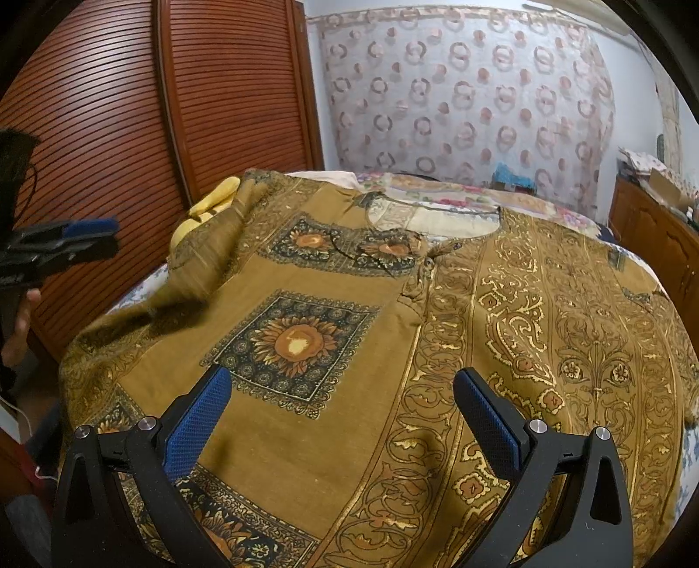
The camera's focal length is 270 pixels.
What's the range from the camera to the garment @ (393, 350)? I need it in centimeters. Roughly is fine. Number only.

18

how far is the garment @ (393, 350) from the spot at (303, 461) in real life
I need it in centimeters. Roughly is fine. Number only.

10

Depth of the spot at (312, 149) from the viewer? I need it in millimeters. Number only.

1245

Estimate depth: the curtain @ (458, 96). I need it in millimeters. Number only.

1411

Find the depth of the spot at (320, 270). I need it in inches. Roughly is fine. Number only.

11

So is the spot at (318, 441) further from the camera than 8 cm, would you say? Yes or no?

yes

